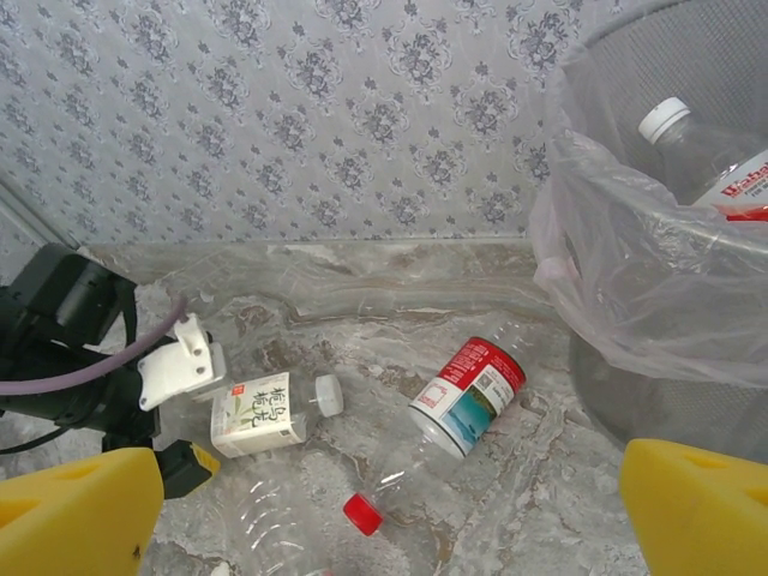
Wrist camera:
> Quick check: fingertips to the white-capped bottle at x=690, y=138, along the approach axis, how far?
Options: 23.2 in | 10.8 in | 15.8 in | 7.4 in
10.8 in
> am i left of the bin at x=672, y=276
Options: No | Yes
Yes
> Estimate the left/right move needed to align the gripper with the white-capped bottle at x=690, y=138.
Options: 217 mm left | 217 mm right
217 mm right
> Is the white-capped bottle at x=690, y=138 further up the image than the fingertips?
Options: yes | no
yes
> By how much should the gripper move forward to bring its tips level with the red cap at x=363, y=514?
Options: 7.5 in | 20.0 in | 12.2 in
7.5 in
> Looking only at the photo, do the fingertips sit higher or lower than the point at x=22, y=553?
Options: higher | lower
higher
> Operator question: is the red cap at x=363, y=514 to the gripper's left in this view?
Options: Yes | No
Yes
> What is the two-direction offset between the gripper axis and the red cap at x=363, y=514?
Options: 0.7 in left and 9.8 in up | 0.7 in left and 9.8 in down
0.7 in left and 9.8 in down
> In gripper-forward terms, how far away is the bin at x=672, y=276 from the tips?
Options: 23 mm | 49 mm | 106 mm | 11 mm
106 mm
